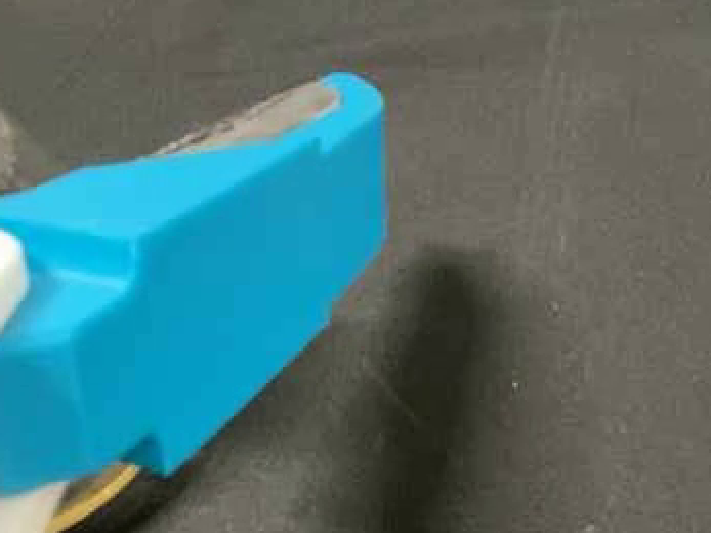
Relative to the camera, the spot at 400,165 sits at a depth of 0.25m.
The nearer to the camera, of the spot at 693,78 and the spot at 695,335, is the spot at 695,335.
Measured from the camera, the spot at 597,472 is 0.18m away.
